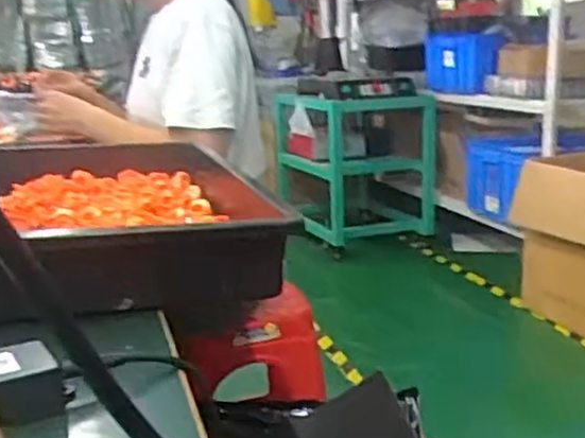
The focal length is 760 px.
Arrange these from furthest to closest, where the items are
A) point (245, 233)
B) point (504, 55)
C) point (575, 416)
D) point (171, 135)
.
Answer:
point (504, 55)
point (575, 416)
point (171, 135)
point (245, 233)

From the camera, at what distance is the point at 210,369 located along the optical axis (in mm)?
1406

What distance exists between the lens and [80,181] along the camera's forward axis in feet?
3.230

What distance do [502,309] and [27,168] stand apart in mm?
2108

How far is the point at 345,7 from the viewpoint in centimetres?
284.3

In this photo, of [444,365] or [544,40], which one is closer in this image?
[444,365]

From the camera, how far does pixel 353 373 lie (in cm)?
224.1

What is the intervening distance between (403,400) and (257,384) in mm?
540

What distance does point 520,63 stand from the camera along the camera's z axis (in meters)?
2.691

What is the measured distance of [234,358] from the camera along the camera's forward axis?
4.671 ft

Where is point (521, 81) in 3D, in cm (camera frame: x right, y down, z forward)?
(82.3, -49.5, 272.6)

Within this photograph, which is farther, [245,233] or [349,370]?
[349,370]

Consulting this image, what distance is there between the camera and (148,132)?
1184mm

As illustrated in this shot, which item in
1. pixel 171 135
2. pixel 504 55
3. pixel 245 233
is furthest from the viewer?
pixel 504 55

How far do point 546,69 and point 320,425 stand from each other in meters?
1.892

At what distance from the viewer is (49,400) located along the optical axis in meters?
0.456

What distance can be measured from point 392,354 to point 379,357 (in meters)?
0.041

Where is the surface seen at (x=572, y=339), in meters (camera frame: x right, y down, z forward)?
(0.885, 0.382, 2.395)

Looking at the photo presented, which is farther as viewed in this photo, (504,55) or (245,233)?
(504,55)

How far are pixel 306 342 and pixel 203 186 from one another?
1.867 ft

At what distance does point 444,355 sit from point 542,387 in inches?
12.03

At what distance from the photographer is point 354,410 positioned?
47.48 inches

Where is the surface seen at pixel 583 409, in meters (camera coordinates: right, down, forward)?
(0.866, 0.569, 2.257)
